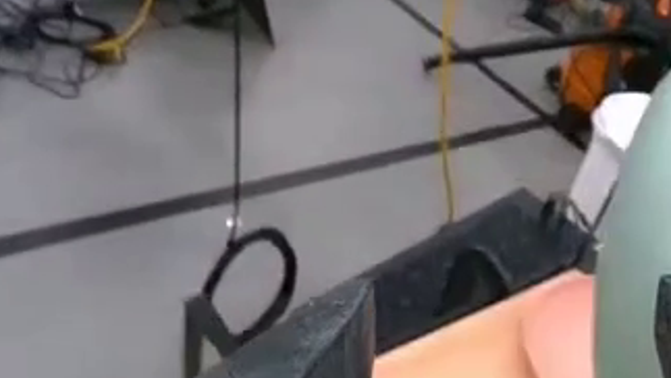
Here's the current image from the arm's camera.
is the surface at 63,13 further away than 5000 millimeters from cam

no

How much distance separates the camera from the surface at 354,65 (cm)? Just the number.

276

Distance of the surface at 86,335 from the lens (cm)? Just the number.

157

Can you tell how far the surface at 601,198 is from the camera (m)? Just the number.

1.62

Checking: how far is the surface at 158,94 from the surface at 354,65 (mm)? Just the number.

790

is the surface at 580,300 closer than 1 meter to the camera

yes

